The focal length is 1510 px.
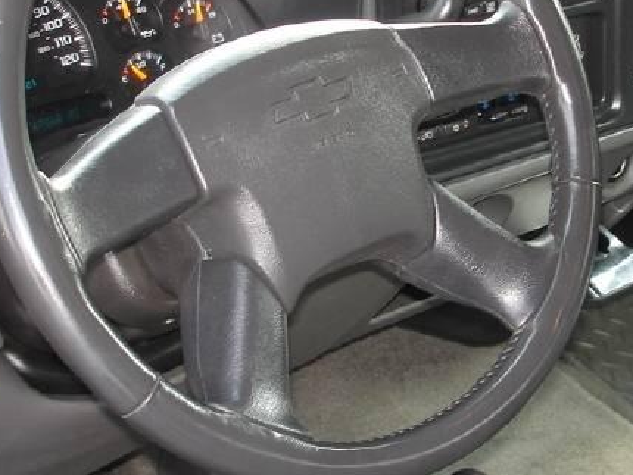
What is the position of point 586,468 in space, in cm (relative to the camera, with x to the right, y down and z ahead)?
(42, 36, 233)

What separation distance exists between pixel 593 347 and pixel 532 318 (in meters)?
1.38

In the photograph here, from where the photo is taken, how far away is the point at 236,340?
1193 millimetres

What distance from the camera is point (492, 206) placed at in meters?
1.83

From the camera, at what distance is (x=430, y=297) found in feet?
6.33

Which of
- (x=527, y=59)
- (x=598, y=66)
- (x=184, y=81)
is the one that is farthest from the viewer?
(x=598, y=66)

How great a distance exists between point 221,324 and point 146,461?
1045 millimetres

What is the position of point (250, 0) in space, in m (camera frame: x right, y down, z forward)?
(-0.07, -0.25, 1.58)

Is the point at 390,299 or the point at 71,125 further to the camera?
the point at 390,299

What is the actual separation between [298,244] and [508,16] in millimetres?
329

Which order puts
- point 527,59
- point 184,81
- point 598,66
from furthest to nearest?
1. point 598,66
2. point 527,59
3. point 184,81

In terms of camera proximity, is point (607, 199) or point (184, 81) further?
point (607, 199)

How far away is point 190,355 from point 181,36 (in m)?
0.45

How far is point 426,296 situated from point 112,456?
0.46 m

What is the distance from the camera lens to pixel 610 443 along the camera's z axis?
240 cm

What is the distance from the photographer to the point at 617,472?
2323 millimetres

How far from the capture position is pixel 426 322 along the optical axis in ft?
7.98

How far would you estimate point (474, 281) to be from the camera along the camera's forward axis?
1340mm

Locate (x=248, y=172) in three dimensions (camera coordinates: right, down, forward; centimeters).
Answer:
(-5, -5, 119)

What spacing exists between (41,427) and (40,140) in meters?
0.30

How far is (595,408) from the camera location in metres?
2.49

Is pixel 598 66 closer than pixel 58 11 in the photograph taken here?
No

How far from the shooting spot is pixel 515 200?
6.15ft
